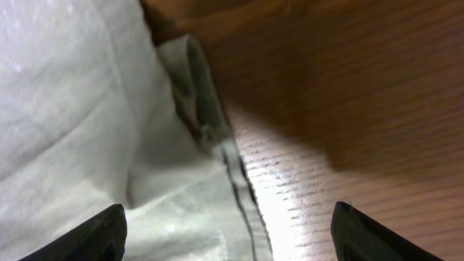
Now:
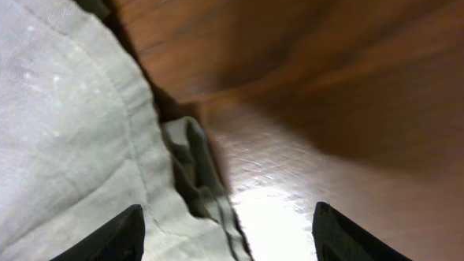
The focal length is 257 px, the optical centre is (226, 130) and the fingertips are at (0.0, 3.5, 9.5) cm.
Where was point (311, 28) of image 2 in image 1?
out of view
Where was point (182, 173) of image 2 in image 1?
[180, 105]
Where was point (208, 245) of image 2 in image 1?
[209, 197]
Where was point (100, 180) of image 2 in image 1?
[76, 120]
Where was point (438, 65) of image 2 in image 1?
out of view
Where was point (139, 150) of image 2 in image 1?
[126, 76]
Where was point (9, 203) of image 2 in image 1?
out of view
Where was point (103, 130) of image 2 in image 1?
[79, 59]
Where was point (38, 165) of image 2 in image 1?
out of view
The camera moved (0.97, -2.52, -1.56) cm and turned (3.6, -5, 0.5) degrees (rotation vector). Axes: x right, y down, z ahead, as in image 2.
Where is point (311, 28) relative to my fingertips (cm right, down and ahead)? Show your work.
In image 1: out of view, so can't triangulate
Depth ≈ 11.3 cm
Right of the camera = (x − centre x) × depth ÷ focal length = (311 − 226) × 11.3 ÷ 257 = 3.7 cm
Down from the camera = (y − centre y) × depth ÷ focal length = (28 − 130) × 11.3 ÷ 257 = -4.5 cm
Offset = (right, down, depth) − fingertips = (3.7, -4.5, 11.3) − (0.0, 3.5, 9.5) = (3.7, -8.0, 1.8) cm
Is that point where the fingertips would close? no
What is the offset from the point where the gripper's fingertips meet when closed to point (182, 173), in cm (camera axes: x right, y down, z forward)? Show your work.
In image 1: (180, 105)
Lens distortion: small
With the camera's turn undone = (180, 105) rotated by (-3.6, 5, -0.5) degrees = (203, 122)
Shift in y = 122 − 173 = -51 px
Pixels from centre = 122 − 130 = -8 px
Depth = (focal length × move down − pixels from centre × move ahead) ÷ shift = (257 × (-2.52) − (-8) × (-1.56)) ÷ (-51) = (-647.64 − 12.48) ÷ (-51) = -660.12 ÷ (-51) = 12.9 cm
Right of the camera = (x − centre x) × depth ÷ focal length = (182 − 226) × 12.9 ÷ 257 = -2.2 cm
Down from the camera = (y − centre y) × depth ÷ focal length = (173 − 130) × 12.9 ÷ 257 = 2.2 cm
Offset = (right, down, depth) − fingertips = (-2.2, 2.2, 12.9) − (0.0, 3.5, 9.5) = (-2.2, -1.3, 3.4) cm
Is that point where the fingertips would close? no
